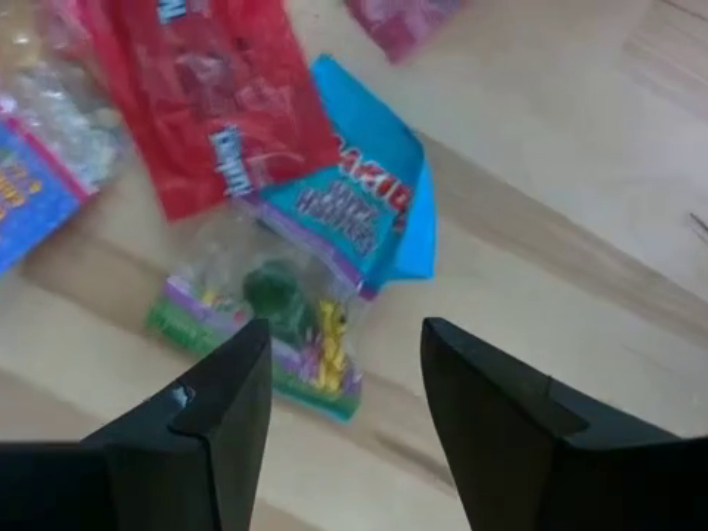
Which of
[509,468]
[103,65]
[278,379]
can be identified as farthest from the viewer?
[278,379]

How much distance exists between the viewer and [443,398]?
0.315 ft

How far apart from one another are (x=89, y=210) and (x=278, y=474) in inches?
4.11

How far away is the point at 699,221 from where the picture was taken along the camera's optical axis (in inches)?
6.05

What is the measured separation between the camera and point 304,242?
0.471ft

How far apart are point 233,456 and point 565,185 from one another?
125mm

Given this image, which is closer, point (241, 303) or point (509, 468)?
point (509, 468)

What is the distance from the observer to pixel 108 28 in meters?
0.13

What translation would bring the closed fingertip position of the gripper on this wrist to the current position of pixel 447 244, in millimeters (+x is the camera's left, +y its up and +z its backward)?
(-27, 25, -40)

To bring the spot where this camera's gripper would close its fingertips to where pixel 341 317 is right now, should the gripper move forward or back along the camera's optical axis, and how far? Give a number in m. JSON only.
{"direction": "forward", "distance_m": 0.037}

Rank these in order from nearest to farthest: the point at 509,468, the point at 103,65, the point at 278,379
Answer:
the point at 509,468
the point at 103,65
the point at 278,379

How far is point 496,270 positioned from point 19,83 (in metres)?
0.15

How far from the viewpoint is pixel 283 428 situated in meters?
0.16

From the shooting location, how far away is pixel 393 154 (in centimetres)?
13.8

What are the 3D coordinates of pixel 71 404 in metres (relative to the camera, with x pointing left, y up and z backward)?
(0.093, -0.046, -0.150)

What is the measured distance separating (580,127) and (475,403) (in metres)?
0.10

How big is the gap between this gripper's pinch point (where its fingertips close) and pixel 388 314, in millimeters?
44

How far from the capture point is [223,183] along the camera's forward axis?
13.7 cm

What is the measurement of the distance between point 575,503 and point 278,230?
10.5cm

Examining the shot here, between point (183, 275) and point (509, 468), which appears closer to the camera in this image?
point (509, 468)

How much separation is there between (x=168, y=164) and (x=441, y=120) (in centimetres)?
8.1

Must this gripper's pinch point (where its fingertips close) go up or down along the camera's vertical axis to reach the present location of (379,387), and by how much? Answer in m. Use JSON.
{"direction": "down", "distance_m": 0.021}

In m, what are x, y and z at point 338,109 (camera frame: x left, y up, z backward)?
(0.005, 0.044, -0.137)

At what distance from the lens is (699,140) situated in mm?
149

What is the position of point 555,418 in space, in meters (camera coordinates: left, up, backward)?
(-0.027, -0.020, -0.067)

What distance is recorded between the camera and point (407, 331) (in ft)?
0.50

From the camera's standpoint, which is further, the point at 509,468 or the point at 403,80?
the point at 403,80
